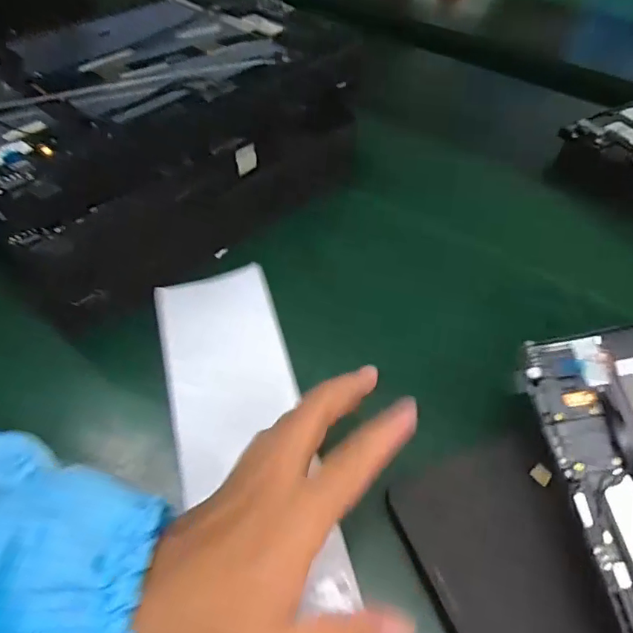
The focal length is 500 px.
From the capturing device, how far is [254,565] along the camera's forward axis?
0.587 feet

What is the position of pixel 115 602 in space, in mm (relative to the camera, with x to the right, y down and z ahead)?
(-65, 91, 167)

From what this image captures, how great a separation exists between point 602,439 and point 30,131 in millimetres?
302

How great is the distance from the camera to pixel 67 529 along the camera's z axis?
0.564ft

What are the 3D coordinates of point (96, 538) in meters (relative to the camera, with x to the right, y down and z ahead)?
(-0.076, 0.075, 0.175)

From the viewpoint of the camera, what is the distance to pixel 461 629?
0.21 meters

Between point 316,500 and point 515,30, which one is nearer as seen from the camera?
point 316,500

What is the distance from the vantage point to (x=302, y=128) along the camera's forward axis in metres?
0.33

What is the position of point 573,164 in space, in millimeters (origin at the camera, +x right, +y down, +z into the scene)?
(215, -128, 410)

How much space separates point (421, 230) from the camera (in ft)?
1.29

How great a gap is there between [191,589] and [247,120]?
250 millimetres

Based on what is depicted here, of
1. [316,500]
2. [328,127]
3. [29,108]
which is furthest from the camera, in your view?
[328,127]

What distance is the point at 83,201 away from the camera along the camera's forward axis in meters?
0.24

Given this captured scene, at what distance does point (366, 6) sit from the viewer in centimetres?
133.4

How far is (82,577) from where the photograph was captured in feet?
0.55

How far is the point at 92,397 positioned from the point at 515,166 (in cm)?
42.5

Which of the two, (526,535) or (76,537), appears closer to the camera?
(76,537)

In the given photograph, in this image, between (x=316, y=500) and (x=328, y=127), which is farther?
(x=328, y=127)

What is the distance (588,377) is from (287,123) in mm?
229

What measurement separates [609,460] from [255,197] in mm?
244

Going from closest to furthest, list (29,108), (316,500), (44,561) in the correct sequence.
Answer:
(44,561)
(316,500)
(29,108)

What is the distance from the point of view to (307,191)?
34.9cm

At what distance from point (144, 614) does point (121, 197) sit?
194 millimetres
